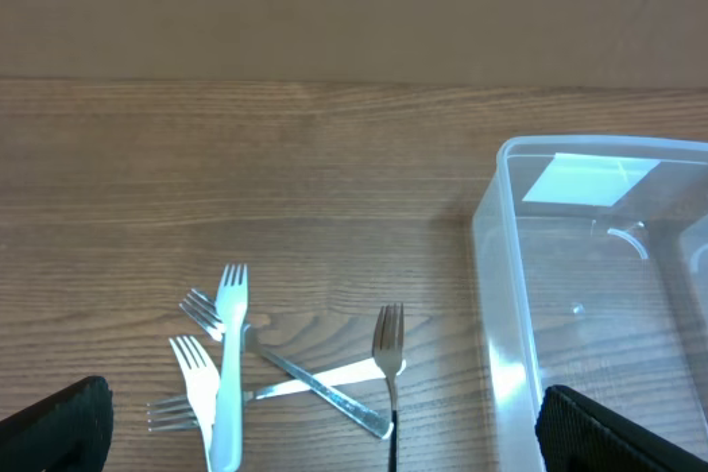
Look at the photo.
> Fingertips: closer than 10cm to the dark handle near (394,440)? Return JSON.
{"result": false}
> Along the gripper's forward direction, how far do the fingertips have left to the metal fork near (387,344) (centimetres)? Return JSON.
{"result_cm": 21.0}
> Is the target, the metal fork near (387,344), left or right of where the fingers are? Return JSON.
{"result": "right"}
